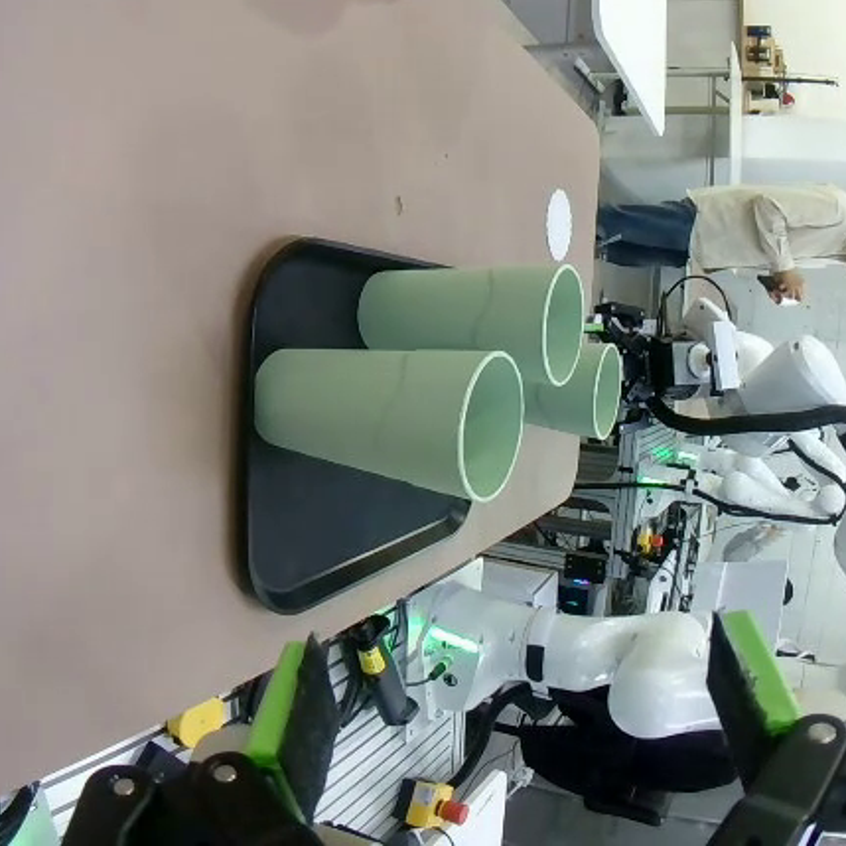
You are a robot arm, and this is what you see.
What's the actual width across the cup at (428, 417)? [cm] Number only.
7.1
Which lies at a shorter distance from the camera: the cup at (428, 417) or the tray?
cup
